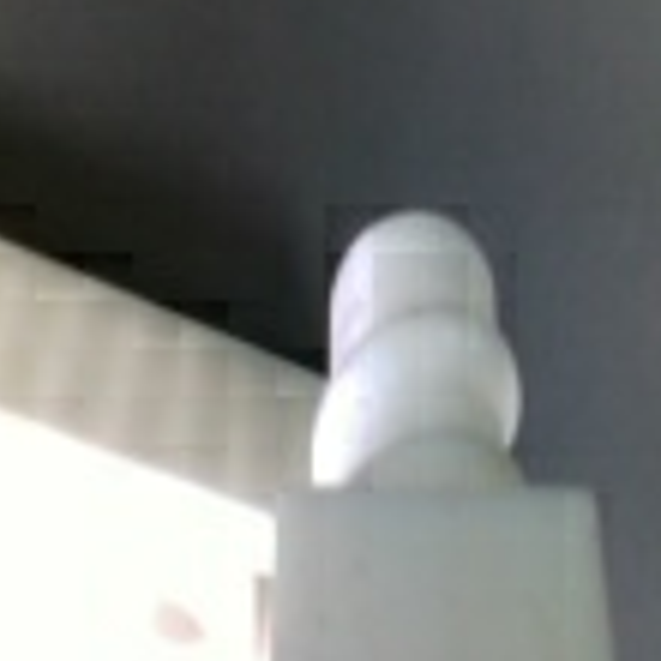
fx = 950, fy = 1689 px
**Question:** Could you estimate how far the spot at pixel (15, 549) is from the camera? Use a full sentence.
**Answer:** From the viewpoint of this photo, the spot at pixel (15, 549) is 7.2 inches away.

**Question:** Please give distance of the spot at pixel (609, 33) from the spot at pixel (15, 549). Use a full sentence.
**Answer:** The straight-line distance between the spot at pixel (609, 33) and the spot at pixel (15, 549) is 4.8 inches.

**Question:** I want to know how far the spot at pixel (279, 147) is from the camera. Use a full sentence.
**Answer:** The estimated depth of the spot at pixel (279, 147) from the camera is 6.6 inches.

